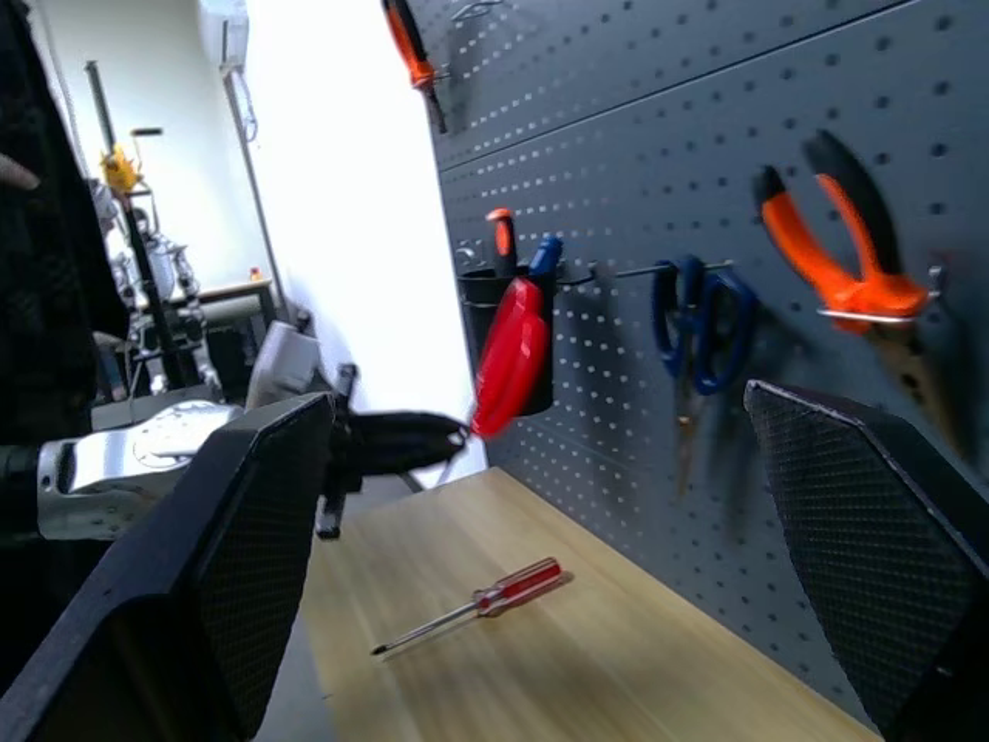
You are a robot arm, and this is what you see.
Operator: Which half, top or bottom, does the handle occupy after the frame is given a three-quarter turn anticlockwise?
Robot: bottom
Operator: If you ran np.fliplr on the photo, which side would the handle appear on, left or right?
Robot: left
